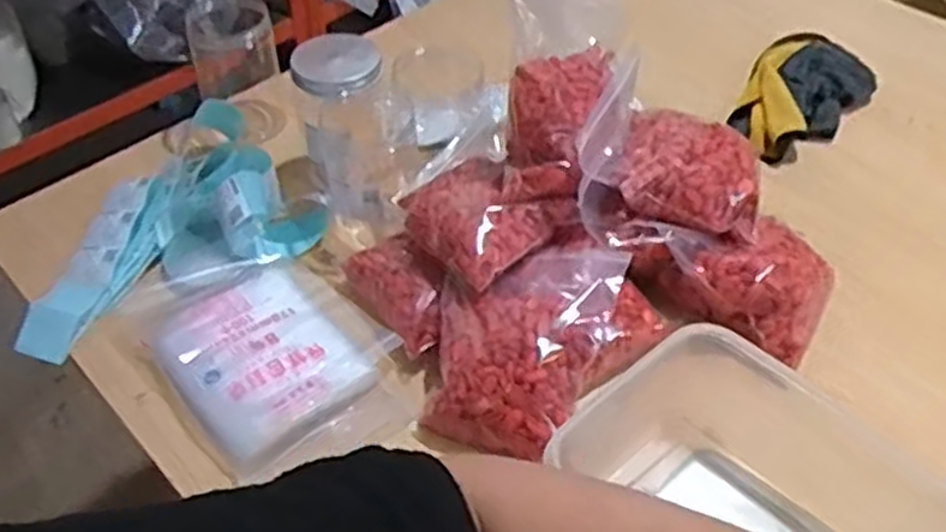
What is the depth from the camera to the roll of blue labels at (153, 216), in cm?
93.0
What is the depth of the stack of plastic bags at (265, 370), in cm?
81.5
